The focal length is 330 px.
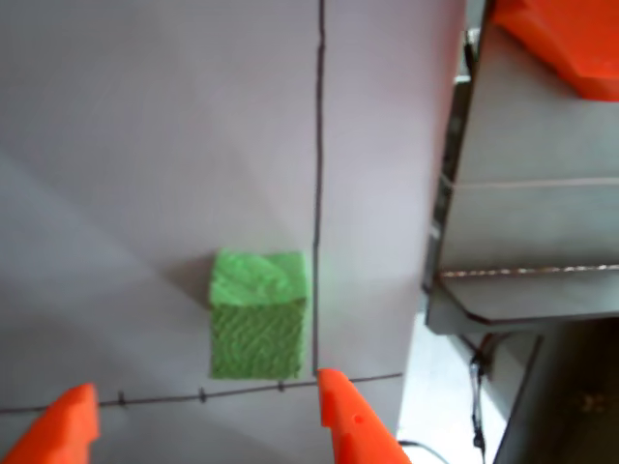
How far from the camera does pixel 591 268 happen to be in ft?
0.448

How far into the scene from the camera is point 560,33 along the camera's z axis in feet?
0.272

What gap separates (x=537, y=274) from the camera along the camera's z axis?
0.134 metres

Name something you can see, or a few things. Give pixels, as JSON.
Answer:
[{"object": "block", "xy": [257, 317]}, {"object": "grey panel", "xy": [533, 193]}]

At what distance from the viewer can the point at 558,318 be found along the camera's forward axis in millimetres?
113

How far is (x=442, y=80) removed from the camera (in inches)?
4.28
